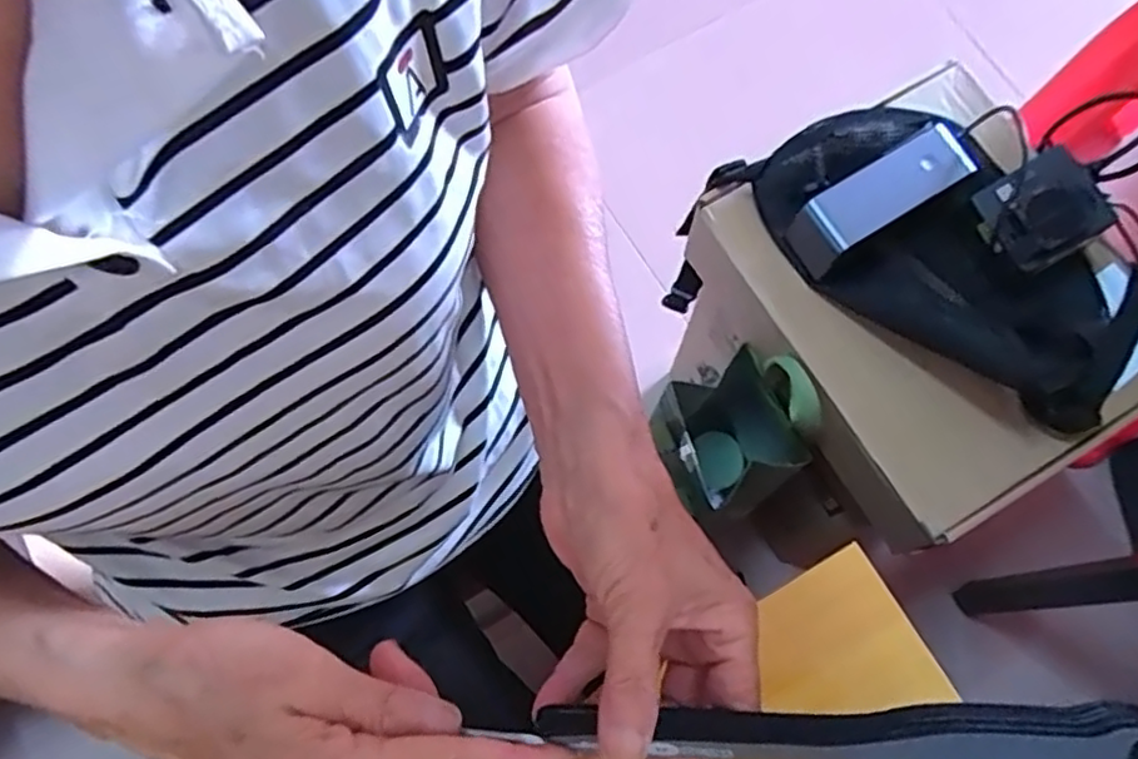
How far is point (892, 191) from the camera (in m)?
0.53
